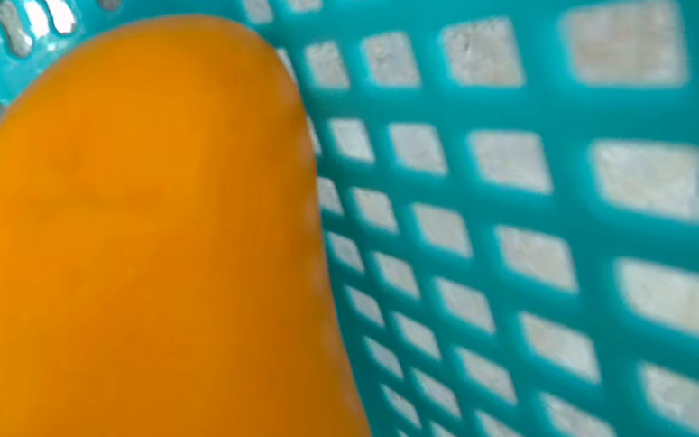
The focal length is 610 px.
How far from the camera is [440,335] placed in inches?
3.98

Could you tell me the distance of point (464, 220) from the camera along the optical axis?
0.08 m

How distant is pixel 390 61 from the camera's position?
0.258ft

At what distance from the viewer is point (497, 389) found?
0.10 m

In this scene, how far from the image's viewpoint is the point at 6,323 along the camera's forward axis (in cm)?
6.6

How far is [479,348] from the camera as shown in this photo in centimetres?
9.4

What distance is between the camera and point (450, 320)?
97 mm

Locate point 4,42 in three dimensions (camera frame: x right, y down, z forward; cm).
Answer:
(-6.2, -3.0, 9.7)

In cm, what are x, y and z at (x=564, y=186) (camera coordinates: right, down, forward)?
(2.0, -0.3, 6.8)

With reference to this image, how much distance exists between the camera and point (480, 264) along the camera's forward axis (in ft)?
0.28

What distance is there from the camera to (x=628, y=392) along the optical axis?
0.07 meters

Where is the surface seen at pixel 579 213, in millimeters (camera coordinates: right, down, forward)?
(21, -1, 68)
